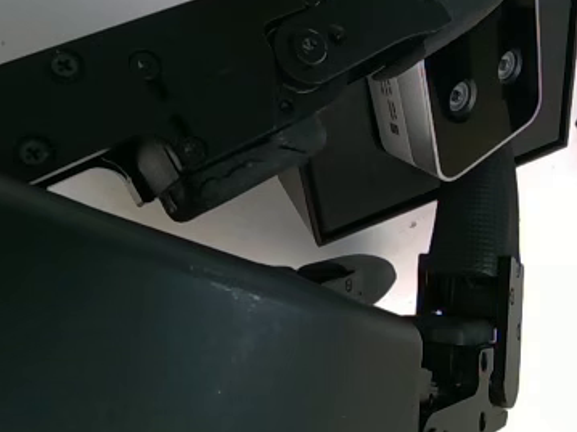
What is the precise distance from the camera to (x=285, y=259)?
0.227 meters

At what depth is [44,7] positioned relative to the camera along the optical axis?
150 millimetres

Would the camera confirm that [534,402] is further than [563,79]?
Yes

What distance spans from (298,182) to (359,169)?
0.052 ft

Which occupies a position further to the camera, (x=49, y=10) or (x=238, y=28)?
(x=49, y=10)

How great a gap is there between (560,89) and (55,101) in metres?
0.142

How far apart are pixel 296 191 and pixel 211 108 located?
3.53 inches

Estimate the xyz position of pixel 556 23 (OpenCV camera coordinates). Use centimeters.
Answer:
(7.0, -5.0, 15.4)

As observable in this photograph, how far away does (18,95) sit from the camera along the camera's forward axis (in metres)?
0.073

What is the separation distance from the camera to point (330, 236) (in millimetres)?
172

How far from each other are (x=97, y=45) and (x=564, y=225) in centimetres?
25.3

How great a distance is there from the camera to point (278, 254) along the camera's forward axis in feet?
0.736

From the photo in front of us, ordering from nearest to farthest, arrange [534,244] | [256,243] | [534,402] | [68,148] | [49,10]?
1. [68,148]
2. [49,10]
3. [256,243]
4. [534,244]
5. [534,402]

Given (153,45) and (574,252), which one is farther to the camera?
(574,252)

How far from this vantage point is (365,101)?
0.489ft

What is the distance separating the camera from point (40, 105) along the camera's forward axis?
0.074 m

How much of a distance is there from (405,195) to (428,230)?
0.080 meters

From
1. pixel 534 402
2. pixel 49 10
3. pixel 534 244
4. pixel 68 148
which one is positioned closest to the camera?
pixel 68 148

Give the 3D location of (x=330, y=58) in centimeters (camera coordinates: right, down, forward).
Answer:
(0.6, -2.2, 8.8)

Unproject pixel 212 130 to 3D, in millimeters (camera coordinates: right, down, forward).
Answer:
(-10, -11, 83)

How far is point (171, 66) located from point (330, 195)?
0.087 metres

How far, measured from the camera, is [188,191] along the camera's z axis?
0.086 m

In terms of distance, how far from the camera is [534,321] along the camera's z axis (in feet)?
1.050
